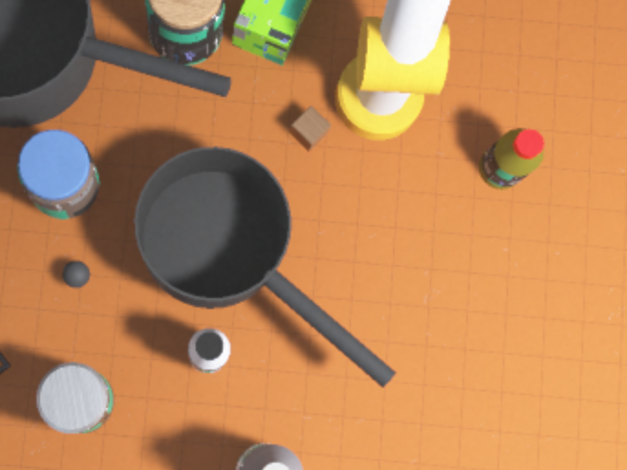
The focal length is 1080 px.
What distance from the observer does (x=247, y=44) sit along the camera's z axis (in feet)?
4.195

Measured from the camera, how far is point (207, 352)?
111.2 cm

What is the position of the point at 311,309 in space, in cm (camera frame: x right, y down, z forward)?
(-0.3, 8.0, 114.5)

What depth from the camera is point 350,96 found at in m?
1.267

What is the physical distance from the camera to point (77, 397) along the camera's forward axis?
43.12 inches

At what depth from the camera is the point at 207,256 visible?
124.5 centimetres

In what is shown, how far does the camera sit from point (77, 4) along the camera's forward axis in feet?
4.208

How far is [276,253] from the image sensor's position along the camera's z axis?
1.255 meters

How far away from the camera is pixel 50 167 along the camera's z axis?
1141 mm

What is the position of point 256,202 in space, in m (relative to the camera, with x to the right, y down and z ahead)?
(-0.068, -0.038, 1.263)

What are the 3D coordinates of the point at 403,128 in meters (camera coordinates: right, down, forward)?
(0.102, -0.122, 1.272)

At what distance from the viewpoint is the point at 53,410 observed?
1.090m
